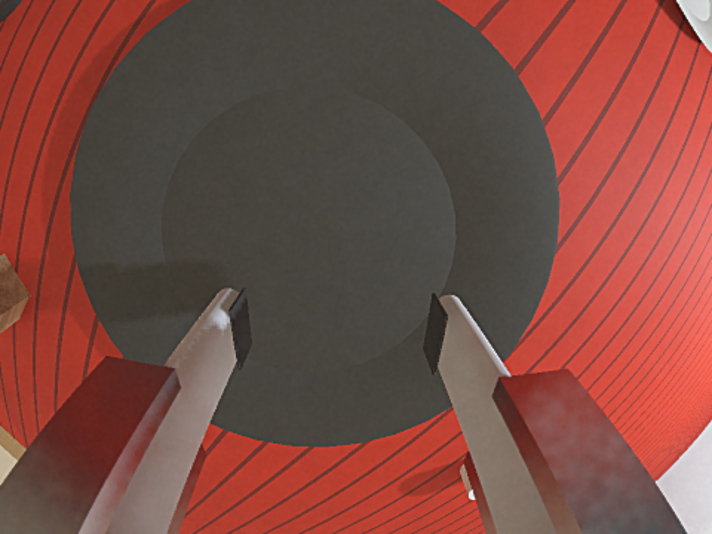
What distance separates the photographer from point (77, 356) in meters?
0.163

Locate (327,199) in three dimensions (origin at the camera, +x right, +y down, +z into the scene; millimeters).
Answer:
(-13, -29, 137)

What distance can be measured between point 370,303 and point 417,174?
0.065 m

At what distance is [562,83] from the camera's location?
0.411ft

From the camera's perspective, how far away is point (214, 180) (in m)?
0.130

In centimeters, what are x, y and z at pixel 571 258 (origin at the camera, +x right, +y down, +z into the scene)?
(12.9, -0.5, 16.1)

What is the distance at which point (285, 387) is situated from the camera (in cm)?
16.8

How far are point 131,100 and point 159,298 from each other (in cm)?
9.9

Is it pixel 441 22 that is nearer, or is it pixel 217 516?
pixel 441 22

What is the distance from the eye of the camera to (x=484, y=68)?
0.110 metres

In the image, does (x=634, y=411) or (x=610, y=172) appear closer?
(x=610, y=172)

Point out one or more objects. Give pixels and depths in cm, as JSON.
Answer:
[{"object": "plate", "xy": [315, 203], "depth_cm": 13.7}]

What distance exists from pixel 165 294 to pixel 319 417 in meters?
0.110

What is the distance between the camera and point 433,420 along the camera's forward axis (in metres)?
0.197

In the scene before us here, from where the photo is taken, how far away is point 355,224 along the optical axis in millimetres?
142

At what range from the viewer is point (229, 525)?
0.251 meters

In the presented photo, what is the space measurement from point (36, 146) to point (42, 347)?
0.155 metres
